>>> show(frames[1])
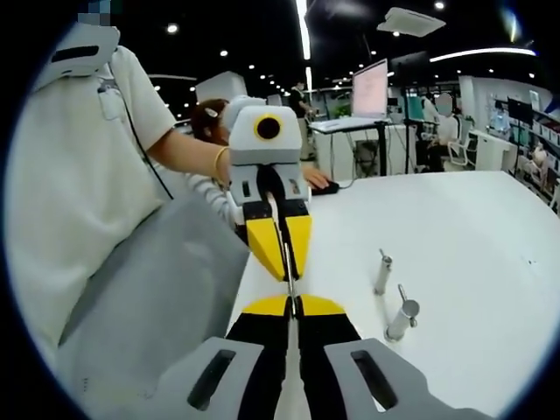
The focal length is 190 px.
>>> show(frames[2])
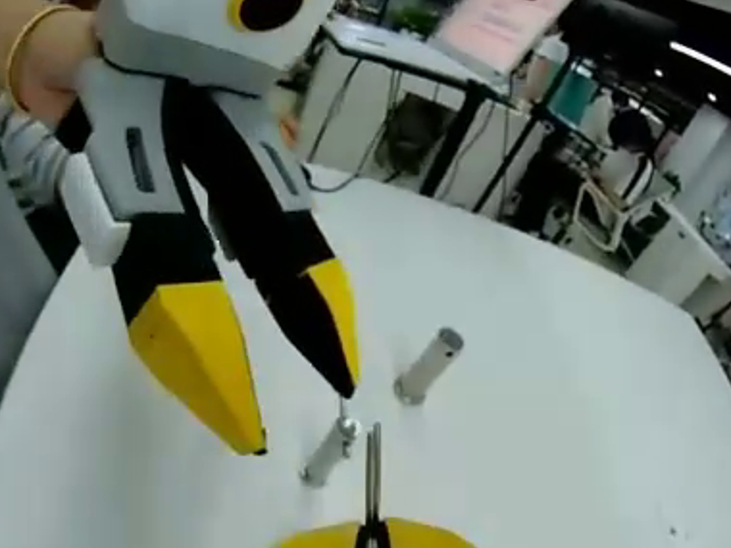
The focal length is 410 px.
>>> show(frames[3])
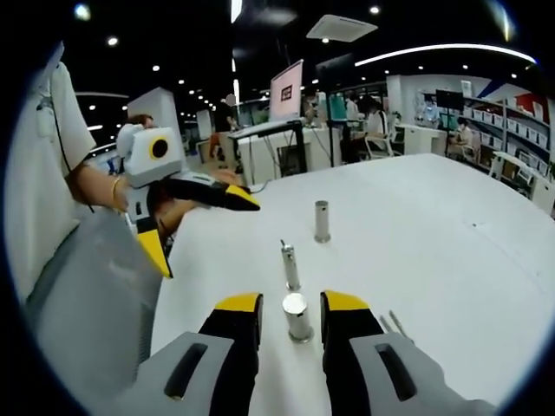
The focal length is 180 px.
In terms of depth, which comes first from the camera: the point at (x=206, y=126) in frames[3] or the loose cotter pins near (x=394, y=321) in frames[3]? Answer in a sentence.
The loose cotter pins near (x=394, y=321) in frames[3] is closer to the camera.
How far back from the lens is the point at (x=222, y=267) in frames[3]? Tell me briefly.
26.1cm or so.
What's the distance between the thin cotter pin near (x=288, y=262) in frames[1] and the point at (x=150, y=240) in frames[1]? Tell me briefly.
Somewhere around 20.0cm.
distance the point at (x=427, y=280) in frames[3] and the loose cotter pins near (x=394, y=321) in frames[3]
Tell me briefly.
About 8.2cm apart.
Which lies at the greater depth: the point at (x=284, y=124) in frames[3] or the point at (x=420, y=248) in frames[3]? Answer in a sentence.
It's the point at (x=284, y=124) in frames[3].
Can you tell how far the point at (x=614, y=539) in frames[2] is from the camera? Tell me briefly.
24.6cm, roughly.
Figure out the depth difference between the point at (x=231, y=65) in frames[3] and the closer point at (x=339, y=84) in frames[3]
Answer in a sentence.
The point at (x=231, y=65) in frames[3] is farther by 181.3cm.
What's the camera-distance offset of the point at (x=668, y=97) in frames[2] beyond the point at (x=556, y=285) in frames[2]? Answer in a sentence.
That's about 382.7cm.
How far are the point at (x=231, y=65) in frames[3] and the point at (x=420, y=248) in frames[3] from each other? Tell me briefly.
Just about 508.3cm.
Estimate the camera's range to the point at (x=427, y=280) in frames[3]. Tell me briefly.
Close to 17.5cm.
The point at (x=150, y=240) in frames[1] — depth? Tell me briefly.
Maybe 19.6cm.
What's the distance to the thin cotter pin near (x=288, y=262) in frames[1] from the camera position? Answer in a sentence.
Its depth is about 12.0cm.
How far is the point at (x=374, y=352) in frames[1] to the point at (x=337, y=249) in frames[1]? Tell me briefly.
Straight line: 26.3cm.
